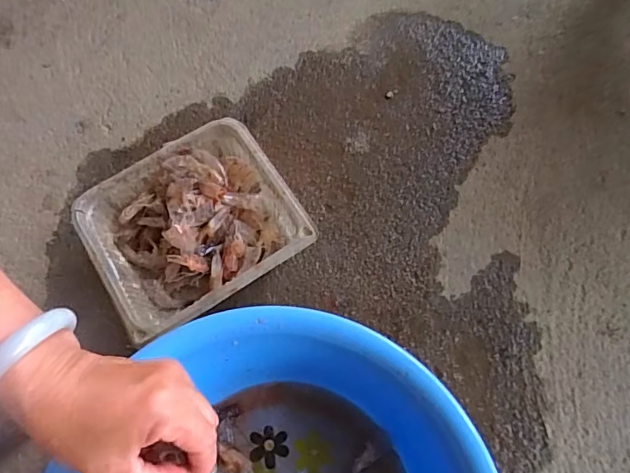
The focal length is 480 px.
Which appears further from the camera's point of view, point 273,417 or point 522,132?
point 522,132

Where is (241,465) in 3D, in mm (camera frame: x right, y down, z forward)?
(-67, 207, 439)

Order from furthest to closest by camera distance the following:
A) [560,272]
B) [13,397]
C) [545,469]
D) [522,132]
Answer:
[522,132], [560,272], [545,469], [13,397]

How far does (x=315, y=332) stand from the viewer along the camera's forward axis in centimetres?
38.1

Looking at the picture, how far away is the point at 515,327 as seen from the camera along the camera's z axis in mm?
489

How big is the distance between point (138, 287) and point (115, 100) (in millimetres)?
255

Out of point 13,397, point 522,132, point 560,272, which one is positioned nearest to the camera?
point 13,397

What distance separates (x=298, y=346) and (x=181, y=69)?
1.309 feet

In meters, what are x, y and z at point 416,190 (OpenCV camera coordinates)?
(0.114, -0.052, 0.544)

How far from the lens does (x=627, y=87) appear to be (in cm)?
57.3

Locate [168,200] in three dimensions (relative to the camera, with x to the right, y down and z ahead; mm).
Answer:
(-146, -36, 483)

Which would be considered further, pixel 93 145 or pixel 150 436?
pixel 93 145

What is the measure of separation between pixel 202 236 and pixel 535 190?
365 millimetres

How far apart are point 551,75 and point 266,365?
1.581 ft

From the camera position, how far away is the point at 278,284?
1.676 feet

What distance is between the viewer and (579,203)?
0.530m

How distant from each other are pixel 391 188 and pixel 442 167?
0.065 meters

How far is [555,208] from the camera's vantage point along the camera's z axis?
0.529 metres

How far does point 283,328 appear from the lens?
0.384m

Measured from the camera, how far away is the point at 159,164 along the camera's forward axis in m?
0.496

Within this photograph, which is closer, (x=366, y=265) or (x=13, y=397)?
(x=13, y=397)

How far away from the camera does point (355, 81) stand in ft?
1.962

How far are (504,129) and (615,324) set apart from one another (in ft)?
0.795
